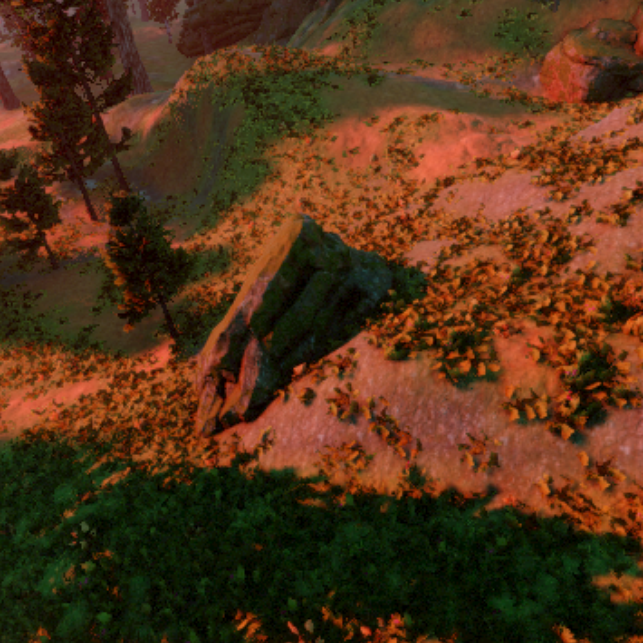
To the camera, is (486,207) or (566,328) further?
(486,207)

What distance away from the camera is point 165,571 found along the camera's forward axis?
11344 millimetres

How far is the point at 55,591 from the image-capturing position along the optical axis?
12.1 m

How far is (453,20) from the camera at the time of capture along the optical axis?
3177 centimetres

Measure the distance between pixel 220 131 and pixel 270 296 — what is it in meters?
20.8

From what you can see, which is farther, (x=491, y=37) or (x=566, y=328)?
(x=491, y=37)

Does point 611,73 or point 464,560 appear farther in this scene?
point 611,73

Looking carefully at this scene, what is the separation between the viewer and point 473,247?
620 inches

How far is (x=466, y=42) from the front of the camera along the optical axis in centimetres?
3139

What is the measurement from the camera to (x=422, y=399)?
468 inches

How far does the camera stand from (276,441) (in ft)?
44.4

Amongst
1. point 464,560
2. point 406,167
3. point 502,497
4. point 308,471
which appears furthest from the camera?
point 406,167

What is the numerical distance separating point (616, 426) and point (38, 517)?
44.3 ft

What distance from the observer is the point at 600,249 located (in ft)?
43.4

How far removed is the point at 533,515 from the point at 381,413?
332 centimetres

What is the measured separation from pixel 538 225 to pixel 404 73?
17324 millimetres

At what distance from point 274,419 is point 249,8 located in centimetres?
4131

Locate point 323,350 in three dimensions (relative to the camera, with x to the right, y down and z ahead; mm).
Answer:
(-32, 710, 14426)

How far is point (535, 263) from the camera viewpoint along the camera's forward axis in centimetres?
1409

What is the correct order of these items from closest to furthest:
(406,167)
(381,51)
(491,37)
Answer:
(406,167) → (491,37) → (381,51)

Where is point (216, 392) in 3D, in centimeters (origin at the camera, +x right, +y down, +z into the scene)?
(-287, 188, 1528)

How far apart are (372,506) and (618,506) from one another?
4082 mm

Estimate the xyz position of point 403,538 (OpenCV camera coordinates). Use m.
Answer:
(1.40, 3.89, 10.63)
